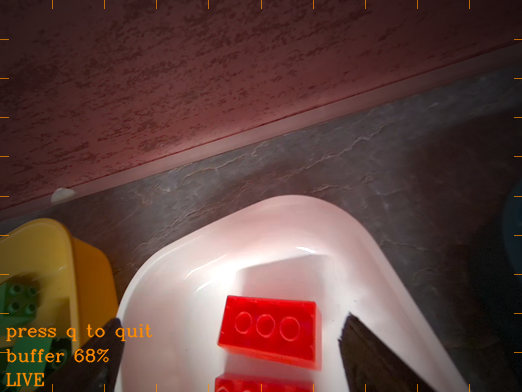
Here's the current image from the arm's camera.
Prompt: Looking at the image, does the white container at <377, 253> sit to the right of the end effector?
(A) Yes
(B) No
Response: A

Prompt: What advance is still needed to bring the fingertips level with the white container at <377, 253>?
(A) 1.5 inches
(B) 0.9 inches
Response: A

